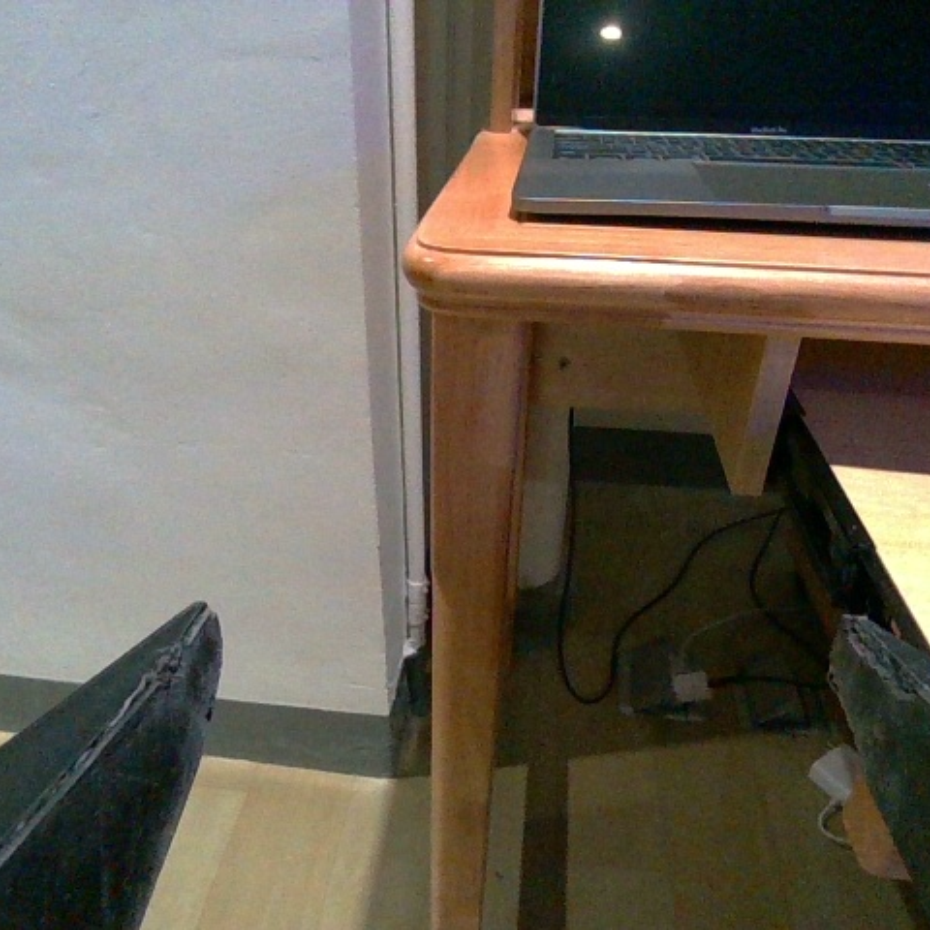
From the tips of the fingers, how far forward along the approach axis is the table leg seen at (x=477, y=620) in inches? A rough figure will do. Answer in a sentence.
=> Moving straight along its axis, the tool tip reaches the level of the table leg seen at (x=477, y=620) after 9 inches.
